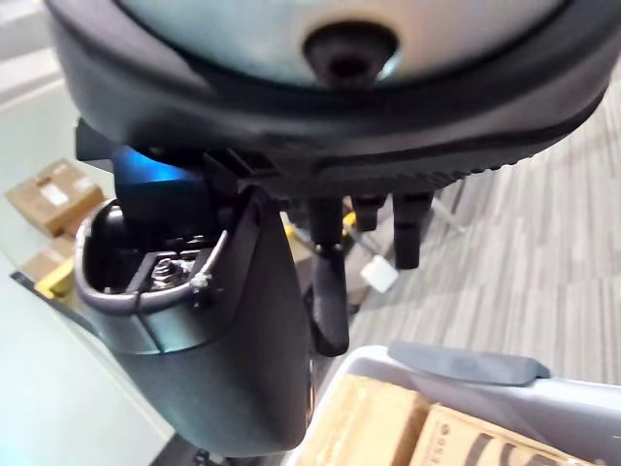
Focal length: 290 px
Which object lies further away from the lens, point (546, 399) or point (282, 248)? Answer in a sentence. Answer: Of the two, point (546, 399) and point (282, 248), the farther is point (546, 399).
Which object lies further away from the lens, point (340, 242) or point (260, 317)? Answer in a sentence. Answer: Of the two, point (340, 242) and point (260, 317), the farther is point (340, 242).
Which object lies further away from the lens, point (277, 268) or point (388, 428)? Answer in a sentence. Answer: Of the two, point (277, 268) and point (388, 428), the farther is point (388, 428).
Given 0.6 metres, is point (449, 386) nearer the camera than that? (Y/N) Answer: Y.
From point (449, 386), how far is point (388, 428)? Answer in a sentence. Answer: Taking depth into account, point (449, 386) and point (388, 428) are 0.067 metres apart.
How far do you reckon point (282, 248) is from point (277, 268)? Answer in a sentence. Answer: The distance separating point (282, 248) and point (277, 268) is roughly 0.006 metres.
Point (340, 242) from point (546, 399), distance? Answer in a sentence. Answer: The distance from point (340, 242) to point (546, 399) is 0.195 metres.
